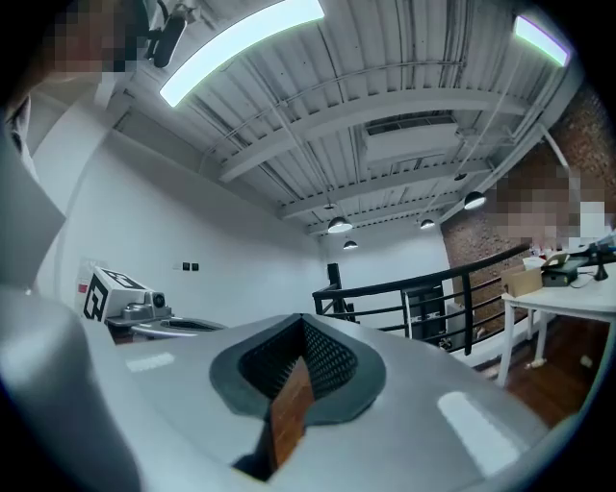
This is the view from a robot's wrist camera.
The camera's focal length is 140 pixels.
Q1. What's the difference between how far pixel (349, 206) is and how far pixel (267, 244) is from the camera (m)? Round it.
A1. 1.2

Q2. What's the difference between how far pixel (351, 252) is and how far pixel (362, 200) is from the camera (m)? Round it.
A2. 2.3

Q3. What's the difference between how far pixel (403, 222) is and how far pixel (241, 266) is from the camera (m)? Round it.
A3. 3.4

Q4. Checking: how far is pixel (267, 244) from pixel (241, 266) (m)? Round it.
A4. 0.9

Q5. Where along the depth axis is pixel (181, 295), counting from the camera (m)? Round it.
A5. 1.3

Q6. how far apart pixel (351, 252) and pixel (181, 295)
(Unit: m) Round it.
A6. 6.0

